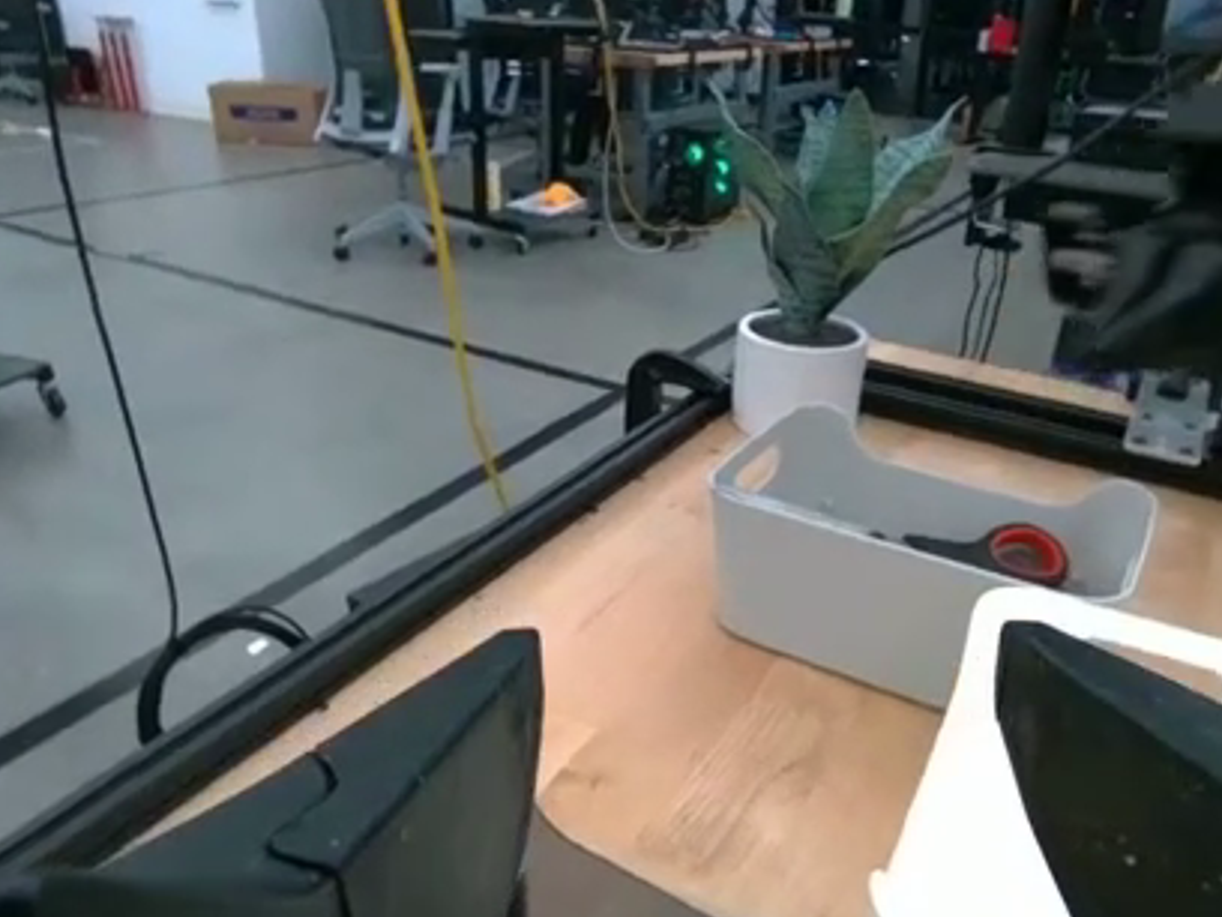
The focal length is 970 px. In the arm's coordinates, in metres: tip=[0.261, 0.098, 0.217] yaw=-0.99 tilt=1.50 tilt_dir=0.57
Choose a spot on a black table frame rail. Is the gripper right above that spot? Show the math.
Black table frame rail: pixel (115, 807)
Going straight down, the gripper lands: below the picture
Error right in the picture: about -0.206 m
Error up in the picture: about 0.188 m
Picture right, in the arm's axes = (cos(yaw), sin(yaw)) = (cos(-0.99), sin(-0.99)) = (0.549, -0.836)
Picture up, in the arm's axes = (-sin(yaw), cos(yaw)) = (0.836, 0.549)
Move = error right * picture right + error up * picture up = -0.206 * (0.549, -0.836) + 0.188 * (0.836, 0.549) = (0.044, 0.275) m
New position = tip + move = (0.261, 0.098) + (0.044, 0.275) = (0.305, 0.373) m
Distance to move = sqrt(0.044^2 + 0.275^2) = 0.278 m
Lined up (within 0.02 m)? 0.278 >= 0.02, so no
